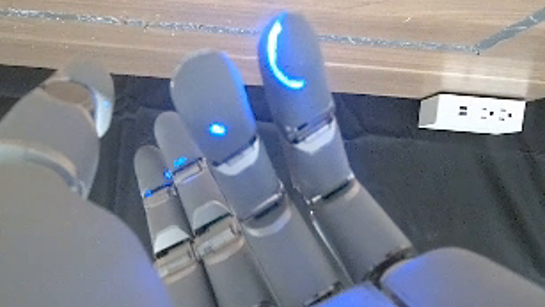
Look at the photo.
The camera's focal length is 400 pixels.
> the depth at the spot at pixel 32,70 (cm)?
67.4 cm
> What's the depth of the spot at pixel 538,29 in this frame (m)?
0.389 m
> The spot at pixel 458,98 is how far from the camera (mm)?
650 mm
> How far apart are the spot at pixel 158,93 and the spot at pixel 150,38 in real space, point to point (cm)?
21.8 cm
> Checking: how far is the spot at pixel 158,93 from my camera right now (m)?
0.693 m
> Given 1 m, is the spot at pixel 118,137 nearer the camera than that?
Yes
